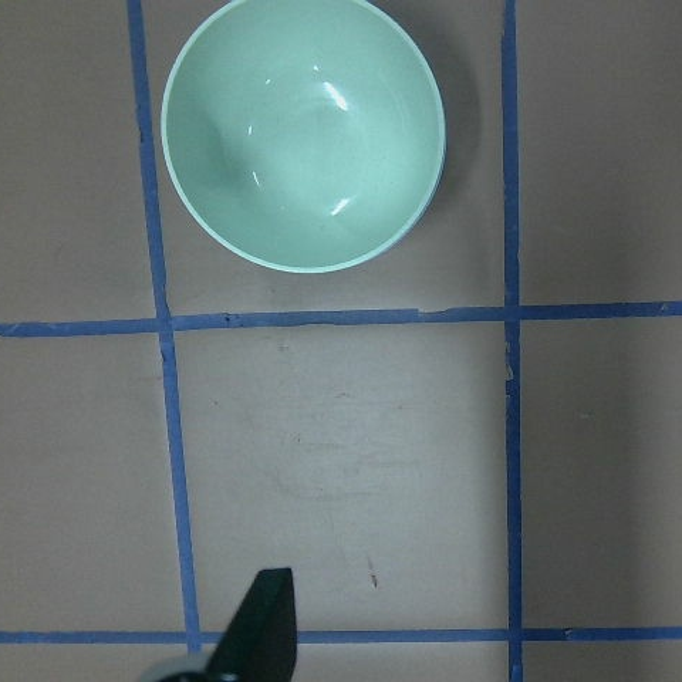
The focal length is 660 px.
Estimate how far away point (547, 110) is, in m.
0.428
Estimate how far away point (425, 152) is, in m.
0.384
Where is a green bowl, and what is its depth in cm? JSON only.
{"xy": [304, 121], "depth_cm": 42.4}
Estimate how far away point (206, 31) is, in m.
0.352
